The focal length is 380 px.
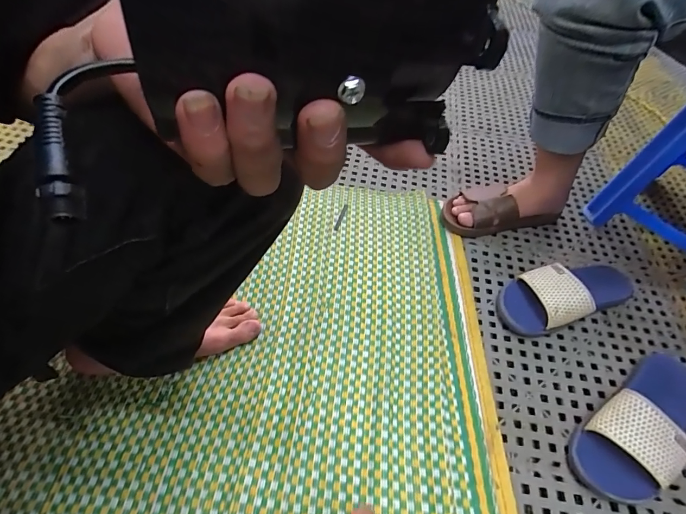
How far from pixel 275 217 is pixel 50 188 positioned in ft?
0.502

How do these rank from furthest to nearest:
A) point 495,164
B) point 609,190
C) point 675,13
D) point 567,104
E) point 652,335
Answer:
point 495,164
point 609,190
point 652,335
point 567,104
point 675,13

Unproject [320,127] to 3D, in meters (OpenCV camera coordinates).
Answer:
(-0.008, -0.043, 0.126)

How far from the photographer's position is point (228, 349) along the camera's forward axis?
553 mm

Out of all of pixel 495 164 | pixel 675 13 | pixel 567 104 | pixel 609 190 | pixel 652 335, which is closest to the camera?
pixel 675 13

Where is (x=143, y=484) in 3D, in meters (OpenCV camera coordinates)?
(-0.238, 0.271, 0.446)

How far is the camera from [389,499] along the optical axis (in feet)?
1.497

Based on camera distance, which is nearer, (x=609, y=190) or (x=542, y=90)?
(x=542, y=90)

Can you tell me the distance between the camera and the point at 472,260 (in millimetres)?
709

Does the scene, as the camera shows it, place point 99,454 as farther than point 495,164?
No

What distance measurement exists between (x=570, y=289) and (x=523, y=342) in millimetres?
113

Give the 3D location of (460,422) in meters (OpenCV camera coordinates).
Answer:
(0.163, 0.230, 0.521)

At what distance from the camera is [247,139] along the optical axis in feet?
0.413

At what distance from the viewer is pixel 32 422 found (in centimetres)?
48.0

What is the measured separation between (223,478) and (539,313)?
527mm

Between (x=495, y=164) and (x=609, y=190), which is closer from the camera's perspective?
(x=609, y=190)

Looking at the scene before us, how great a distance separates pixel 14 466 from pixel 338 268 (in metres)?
0.499

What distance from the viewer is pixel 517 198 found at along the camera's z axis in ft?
2.380

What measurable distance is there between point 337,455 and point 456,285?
0.344 metres

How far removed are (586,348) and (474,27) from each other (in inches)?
25.68

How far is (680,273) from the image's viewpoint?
28.78 inches

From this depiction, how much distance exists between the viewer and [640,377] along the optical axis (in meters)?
0.579

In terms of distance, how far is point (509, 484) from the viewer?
18.87 inches
